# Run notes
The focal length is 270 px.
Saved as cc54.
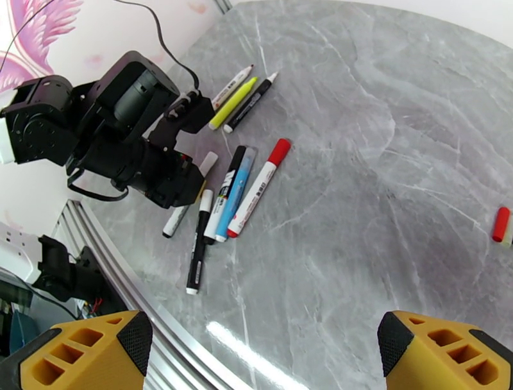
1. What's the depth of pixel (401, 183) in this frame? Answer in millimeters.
About 287 millimeters.
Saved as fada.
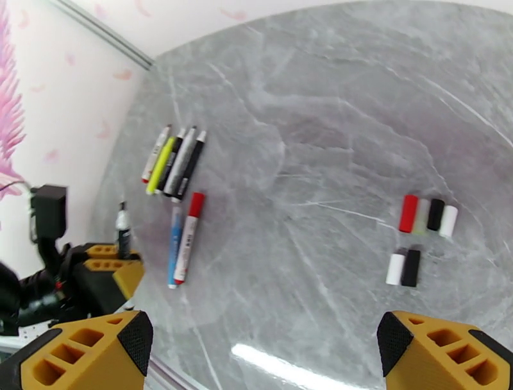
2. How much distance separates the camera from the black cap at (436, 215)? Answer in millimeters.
About 234 millimeters.
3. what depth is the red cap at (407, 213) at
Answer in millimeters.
About 251 millimeters.
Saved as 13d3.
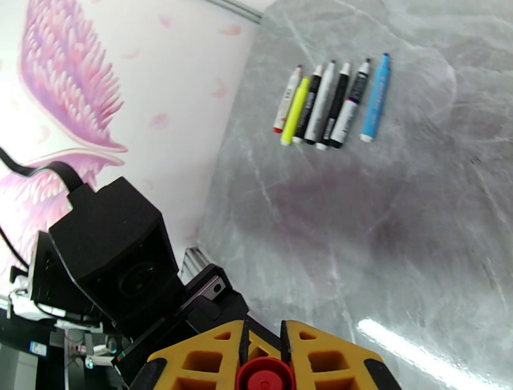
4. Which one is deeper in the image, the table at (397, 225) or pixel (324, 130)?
Pixel (324, 130).
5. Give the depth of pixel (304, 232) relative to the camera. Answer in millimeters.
About 365 millimeters.
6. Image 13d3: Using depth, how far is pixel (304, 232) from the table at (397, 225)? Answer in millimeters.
About 141 millimeters.
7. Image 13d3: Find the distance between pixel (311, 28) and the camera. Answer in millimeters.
About 436 millimeters.
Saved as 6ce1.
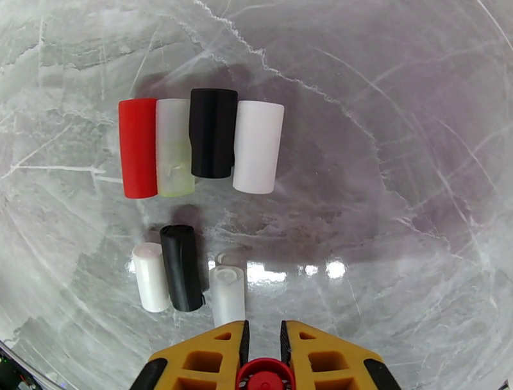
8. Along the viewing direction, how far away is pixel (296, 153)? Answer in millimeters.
About 102 millimeters.
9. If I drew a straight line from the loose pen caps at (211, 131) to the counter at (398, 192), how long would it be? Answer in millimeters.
About 77 millimeters.
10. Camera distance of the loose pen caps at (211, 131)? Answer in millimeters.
About 89 millimeters.
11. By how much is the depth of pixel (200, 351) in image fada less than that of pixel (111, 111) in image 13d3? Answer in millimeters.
240 millimeters.
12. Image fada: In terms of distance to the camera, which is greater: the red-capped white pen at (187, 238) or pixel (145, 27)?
Pixel (145, 27).
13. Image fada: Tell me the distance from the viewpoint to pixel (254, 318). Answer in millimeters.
About 318 millimeters.
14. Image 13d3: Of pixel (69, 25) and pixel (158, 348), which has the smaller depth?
Pixel (158, 348).
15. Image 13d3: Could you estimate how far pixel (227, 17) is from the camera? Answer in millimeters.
About 663 millimeters.
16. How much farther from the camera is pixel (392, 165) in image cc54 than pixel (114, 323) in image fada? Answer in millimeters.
225 millimeters.
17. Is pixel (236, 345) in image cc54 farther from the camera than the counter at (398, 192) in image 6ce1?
Yes.
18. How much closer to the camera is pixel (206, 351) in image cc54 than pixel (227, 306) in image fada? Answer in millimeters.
50 millimeters.
